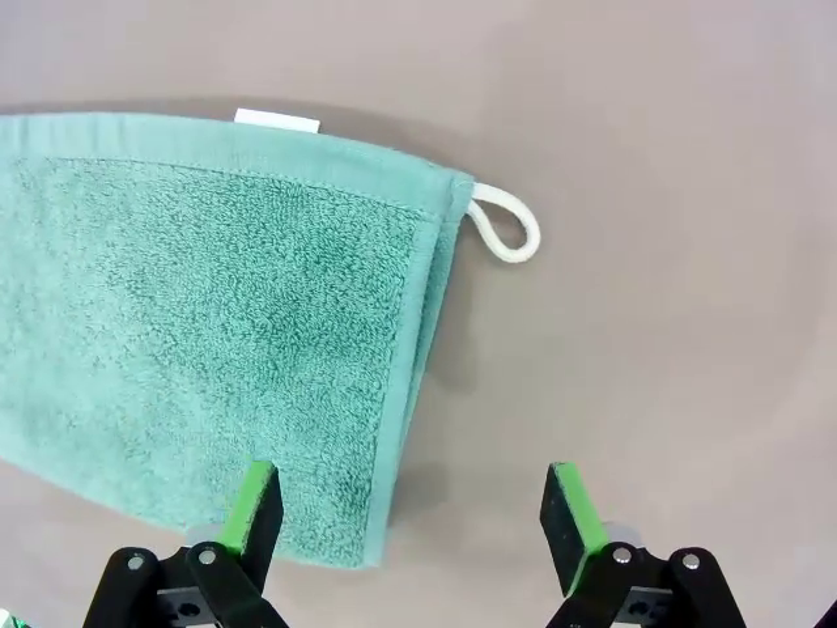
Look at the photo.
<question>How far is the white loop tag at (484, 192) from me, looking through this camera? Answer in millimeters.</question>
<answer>149 mm.</answer>
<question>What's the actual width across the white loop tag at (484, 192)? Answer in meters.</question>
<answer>0.018 m.</answer>
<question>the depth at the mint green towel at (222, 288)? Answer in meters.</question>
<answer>0.161 m.</answer>
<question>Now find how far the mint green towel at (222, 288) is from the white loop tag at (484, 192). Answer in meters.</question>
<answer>0.098 m.</answer>
